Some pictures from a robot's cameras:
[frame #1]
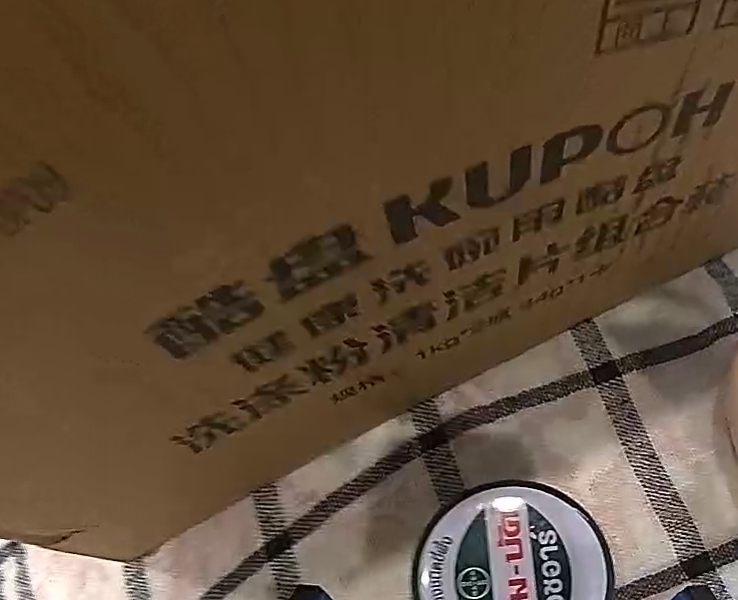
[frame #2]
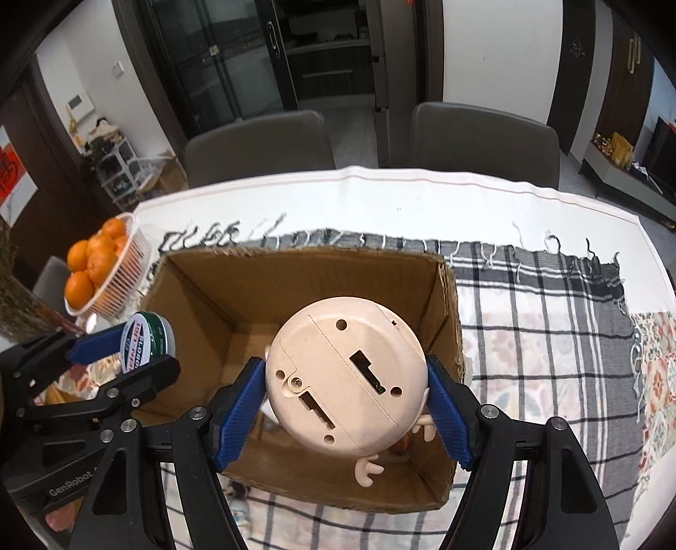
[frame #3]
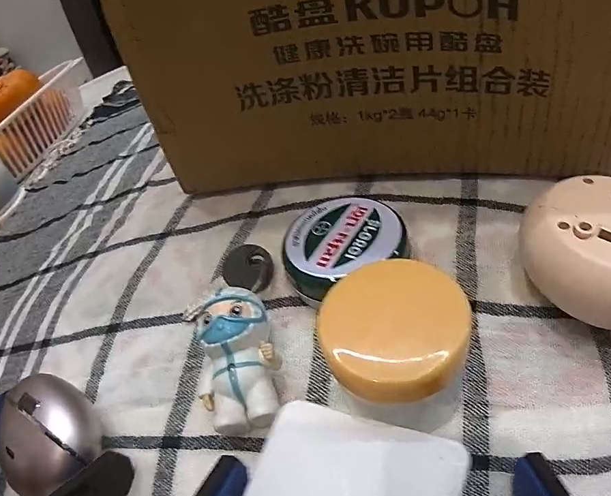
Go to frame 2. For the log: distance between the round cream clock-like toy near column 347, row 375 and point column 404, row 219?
~12.9 inches
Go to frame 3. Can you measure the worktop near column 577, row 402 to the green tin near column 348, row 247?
They're about 3.8 inches apart.
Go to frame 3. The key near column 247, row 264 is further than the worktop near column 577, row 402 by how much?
Depth difference is 2.7 inches.
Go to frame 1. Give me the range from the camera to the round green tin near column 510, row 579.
Looks like 4.9 inches.
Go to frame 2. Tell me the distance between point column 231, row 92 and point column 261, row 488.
Around 63.2 inches.
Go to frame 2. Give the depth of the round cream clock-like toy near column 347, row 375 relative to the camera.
Somewhere near 3.8 inches.
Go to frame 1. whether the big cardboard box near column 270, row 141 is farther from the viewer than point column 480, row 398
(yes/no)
no
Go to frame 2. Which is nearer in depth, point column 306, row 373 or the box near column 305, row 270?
Point column 306, row 373 is closer.
